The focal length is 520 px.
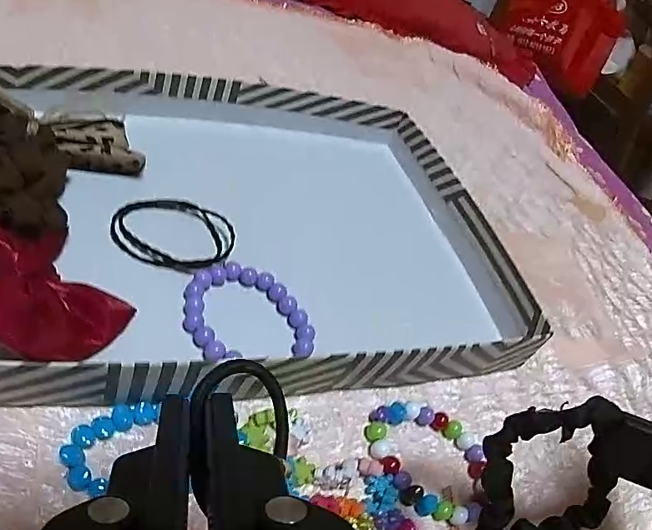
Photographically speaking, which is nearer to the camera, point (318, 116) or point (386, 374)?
point (386, 374)

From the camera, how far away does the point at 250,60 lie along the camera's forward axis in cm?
48.1

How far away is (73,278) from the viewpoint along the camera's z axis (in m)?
0.226

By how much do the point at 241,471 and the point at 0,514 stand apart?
12.6cm

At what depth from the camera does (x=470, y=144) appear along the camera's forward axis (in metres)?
0.538

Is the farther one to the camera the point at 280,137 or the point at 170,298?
the point at 280,137

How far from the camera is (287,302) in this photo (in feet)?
0.858

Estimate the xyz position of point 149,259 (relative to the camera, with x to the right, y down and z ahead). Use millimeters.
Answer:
(-89, -3, 251)

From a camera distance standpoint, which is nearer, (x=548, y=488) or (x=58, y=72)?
(x=548, y=488)

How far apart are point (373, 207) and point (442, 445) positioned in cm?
17.7

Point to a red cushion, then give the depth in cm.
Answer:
[398, 2], 76.9 cm

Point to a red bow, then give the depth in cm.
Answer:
(40, 301), 18.3 cm

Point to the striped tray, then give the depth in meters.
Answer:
[31,382], 0.161 meters

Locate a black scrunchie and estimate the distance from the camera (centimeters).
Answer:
(500, 472), 16.2 centimeters

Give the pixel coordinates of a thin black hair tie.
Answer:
(260,378)

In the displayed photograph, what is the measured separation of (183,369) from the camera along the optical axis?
181 mm

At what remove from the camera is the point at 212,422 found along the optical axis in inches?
4.14

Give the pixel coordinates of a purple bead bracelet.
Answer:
(249,310)

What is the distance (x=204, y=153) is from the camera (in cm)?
33.2

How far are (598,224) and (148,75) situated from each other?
0.521 m

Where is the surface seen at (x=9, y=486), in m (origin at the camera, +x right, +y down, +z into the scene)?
(-0.114, 0.084, 0.152)

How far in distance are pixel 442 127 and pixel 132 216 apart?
0.380 metres

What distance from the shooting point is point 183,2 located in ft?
1.780
